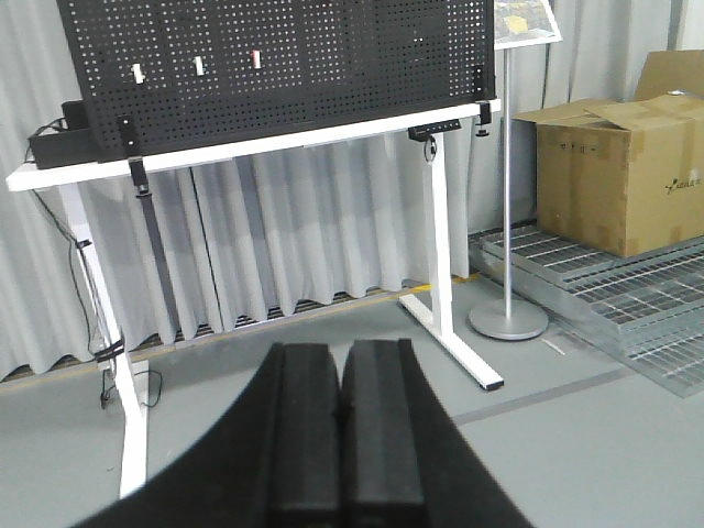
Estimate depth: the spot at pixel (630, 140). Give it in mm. Looks like 1758 millimetres.
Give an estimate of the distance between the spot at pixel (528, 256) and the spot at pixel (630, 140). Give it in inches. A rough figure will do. I'd say 21 inches.
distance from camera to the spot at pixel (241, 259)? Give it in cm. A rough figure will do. 204 centimetres.
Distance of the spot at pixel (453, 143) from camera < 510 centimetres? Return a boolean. True
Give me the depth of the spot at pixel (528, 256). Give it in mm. About 2029 millimetres from the camera.
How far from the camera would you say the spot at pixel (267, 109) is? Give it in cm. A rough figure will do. About 125 centimetres from the camera.
